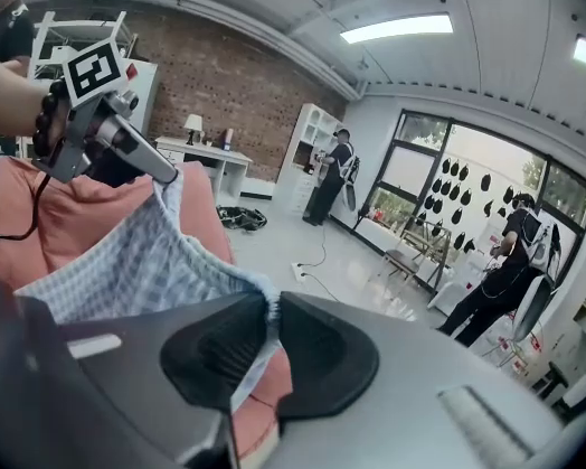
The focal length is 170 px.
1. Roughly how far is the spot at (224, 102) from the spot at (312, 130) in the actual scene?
1.60 metres
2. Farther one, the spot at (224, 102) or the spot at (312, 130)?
The spot at (312, 130)
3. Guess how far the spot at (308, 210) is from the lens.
3.26 metres
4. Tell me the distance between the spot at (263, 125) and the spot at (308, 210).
1.77 metres
